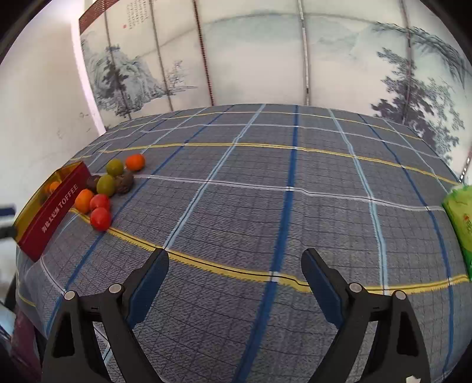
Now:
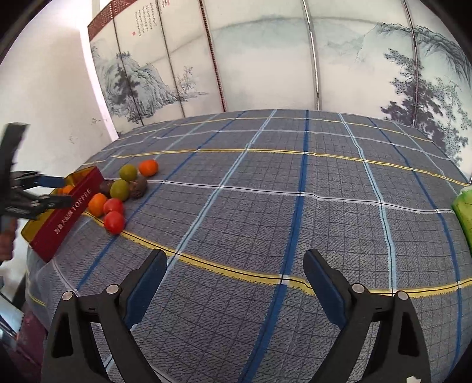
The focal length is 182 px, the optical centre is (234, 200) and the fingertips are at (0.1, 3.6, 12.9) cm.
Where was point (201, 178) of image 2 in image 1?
[188, 173]
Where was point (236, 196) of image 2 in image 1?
[223, 191]
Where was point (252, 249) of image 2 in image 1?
[241, 245]
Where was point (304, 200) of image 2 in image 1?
[293, 196]
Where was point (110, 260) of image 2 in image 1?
[97, 258]
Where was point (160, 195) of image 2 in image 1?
[147, 190]
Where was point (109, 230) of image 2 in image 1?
[96, 227]
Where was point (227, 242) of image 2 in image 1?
[215, 239]
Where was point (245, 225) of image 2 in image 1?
[234, 220]
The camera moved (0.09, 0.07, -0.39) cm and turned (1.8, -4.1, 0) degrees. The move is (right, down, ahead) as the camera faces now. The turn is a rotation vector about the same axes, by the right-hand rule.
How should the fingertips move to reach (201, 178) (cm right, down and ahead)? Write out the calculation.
In image 1: (188, 173)
Lens distortion: small
Corrected for the turn = (188, 173) rotated by (-1.8, 4.1, 0) degrees = (202, 179)
Disparity in x = 202 - 201 = 1 px, too small to triangulate
Depth by eye ~ 26.9 cm
Right of the camera = (x - centre x) * depth / focal length = (201 - 234) * 26.9 / 182 = -4.9 cm
Down from the camera = (y - centre y) * depth / focal length = (178 - 200) * 26.9 / 182 = -3.3 cm
From the fingertips = (right, down, depth) - fingertips = (-4.9, -3.3, 26.9) - (0.1, 3.6, 12.9) = (-5.0, -6.9, 14.0) cm
Between the fingers? no
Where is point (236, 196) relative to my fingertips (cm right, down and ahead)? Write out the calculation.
In image 1: (223, 191)
Lens distortion: small
Corrected for the turn = (223, 191) rotated by (-1.8, 4.1, 0) degrees = (236, 197)
Disparity in y = 197 - 196 = 1 px, too small to triangulate
Depth by eye ~ 22.2 cm
Right of the camera = (x - centre x) * depth / focal length = (236 - 234) * 22.2 / 182 = 0.2 cm
Down from the camera = (y - centre y) * depth / focal length = (196 - 200) * 22.2 / 182 = -0.5 cm
From the fingertips = (right, down, depth) - fingertips = (0.2, -0.5, 22.2) - (0.1, 3.6, 12.9) = (0.1, -4.1, 9.3) cm
Between the fingers? no
